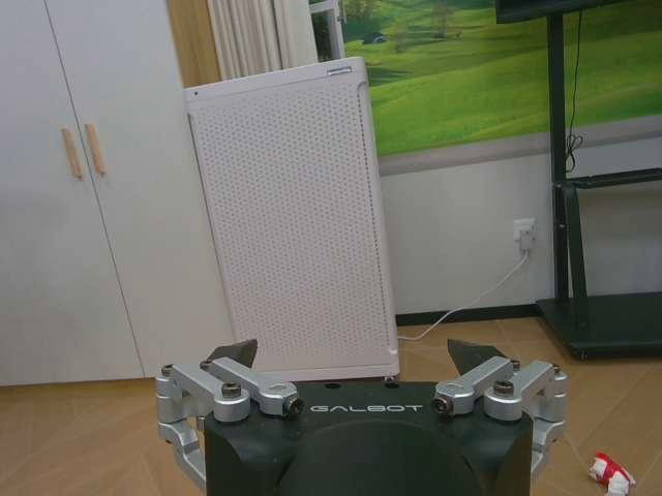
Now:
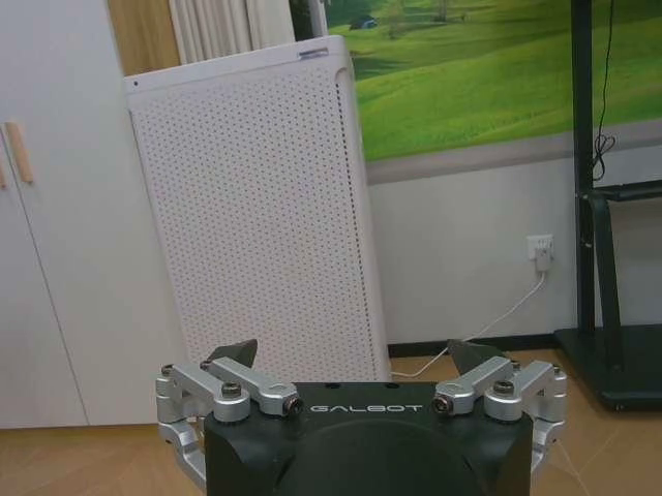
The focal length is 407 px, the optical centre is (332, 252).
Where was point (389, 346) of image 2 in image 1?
[397, 316]
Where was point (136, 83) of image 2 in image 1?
[196, 93]
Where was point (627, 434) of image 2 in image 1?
[587, 374]
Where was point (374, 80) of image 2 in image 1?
[383, 87]
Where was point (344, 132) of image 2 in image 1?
[364, 133]
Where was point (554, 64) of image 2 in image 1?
[535, 74]
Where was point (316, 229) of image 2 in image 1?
[340, 211]
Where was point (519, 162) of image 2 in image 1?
[506, 157]
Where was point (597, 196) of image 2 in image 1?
[568, 185]
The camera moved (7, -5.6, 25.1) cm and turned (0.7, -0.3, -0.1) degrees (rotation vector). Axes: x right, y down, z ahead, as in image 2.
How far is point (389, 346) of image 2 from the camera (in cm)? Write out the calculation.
Same point in image 1: (397, 316)
Lens distortion: small
Corrected for the turn = (397, 316) rotated by (-0.7, 0.3, 0.1) degrees = (399, 321)
Disparity in y = 321 − 346 = -25 px
Pixels from centre = 321 − 252 = 69 px
Depth = (focal length × move down − pixels from centre × move ahead) / disparity = (407 × (-5.6) − 69 × 25.1) / (-25) = (-2279.2 − 1731.9) / (-25) = -4011.1 / (-25) = 160.4 cm
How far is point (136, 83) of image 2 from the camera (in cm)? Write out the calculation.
Same point in image 1: (196, 93)
Lens distortion: small
Corrected for the turn = (196, 93) rotated by (-0.7, 0.3, 0.1) degrees = (199, 99)
Disparity in x = 199 − 136 = 63 px
Pixels from centre = 199 − 332 = -133 px
Depth = (focal length × move right − pixels from centre × move ahead) / disparity = (407 × 7 − (-133) × 25.1) / 63 = (2849 − (-3338.3)) / 63 = 6187.3 / 63 = 98.2 cm
